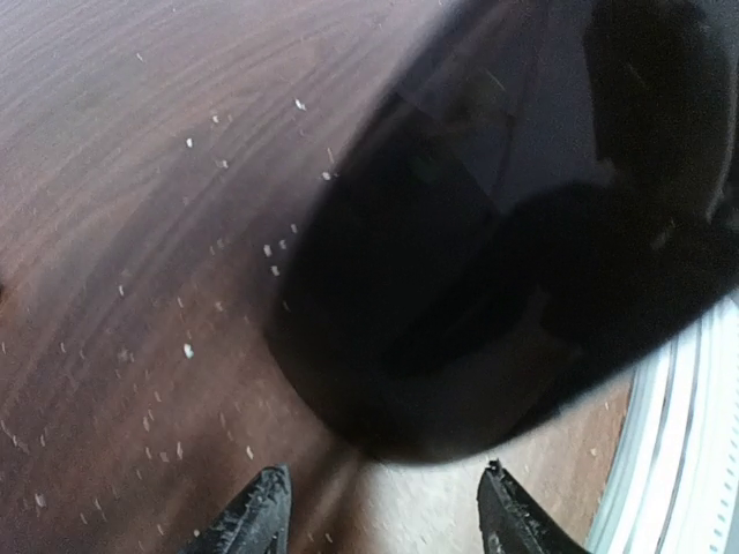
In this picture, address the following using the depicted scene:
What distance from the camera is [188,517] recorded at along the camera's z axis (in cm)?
11.3

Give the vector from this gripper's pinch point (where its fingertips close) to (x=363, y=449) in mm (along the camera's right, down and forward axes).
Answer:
(-8, 9, 47)

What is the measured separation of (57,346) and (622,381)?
0.914ft

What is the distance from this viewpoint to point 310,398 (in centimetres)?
14.3

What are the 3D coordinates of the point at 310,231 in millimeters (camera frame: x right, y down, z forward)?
(-32, -26, 172)

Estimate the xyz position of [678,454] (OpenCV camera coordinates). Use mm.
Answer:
(182, 101, 174)

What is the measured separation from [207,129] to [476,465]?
20.9 cm

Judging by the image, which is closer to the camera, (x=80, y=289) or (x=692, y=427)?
(x=80, y=289)

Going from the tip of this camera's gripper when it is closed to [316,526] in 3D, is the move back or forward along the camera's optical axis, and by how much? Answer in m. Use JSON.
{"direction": "forward", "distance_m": 0.030}

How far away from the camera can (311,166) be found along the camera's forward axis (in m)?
0.187

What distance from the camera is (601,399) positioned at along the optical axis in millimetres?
177

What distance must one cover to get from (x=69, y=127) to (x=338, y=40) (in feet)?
0.622

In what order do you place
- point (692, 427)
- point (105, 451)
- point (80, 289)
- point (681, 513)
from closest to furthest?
point (105, 451) < point (80, 289) < point (681, 513) < point (692, 427)

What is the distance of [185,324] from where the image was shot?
5.56 inches

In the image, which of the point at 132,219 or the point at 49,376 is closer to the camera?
the point at 49,376

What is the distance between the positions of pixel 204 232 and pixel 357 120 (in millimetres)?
109

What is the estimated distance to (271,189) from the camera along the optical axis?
0.176 m

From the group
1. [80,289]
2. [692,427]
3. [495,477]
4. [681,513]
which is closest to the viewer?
[495,477]

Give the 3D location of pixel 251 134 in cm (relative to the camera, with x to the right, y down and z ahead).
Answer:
(-6.8, -8.1, 18.7)

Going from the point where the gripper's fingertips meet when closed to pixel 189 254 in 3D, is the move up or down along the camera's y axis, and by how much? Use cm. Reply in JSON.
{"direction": "up", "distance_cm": 6.7}

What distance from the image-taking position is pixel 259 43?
0.725 ft

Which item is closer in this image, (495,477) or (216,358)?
(495,477)

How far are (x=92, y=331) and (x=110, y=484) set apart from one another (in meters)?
0.061

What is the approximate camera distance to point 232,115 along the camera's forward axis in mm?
189

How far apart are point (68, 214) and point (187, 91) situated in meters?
0.099

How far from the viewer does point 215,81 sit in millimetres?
197

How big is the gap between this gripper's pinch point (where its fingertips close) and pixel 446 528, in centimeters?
6.5
